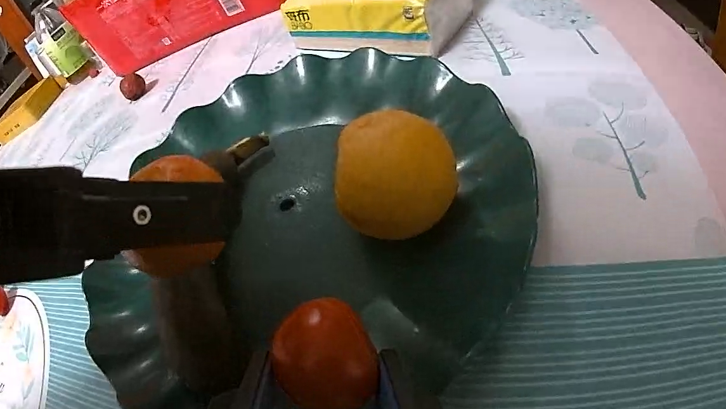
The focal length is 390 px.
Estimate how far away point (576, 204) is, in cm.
15.4
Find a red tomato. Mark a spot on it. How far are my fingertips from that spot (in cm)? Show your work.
Where the fingertips would meet: pixel (326, 366), depth ≈ 12.9 cm
Red tomato: pixel (324, 355), depth ≈ 10.4 cm
Forward = object depth - fingertip depth = 10.4 - 12.9 = -2.5 cm
Right of the fingertips ≈ -0.1 cm
Down from the fingertips ≈ -1.0 cm
Straight-line distance = √(forward² + right² + down²) = √((-2.5)² + (-0.1)² + (-1.0)²) = 2.7 cm
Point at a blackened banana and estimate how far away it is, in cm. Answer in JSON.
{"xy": [189, 331], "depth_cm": 14.7}
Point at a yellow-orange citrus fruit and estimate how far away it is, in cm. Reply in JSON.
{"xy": [395, 174], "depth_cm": 13.7}
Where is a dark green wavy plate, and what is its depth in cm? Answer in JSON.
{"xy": [387, 77], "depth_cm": 21.5}
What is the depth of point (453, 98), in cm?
18.5
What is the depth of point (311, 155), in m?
0.21
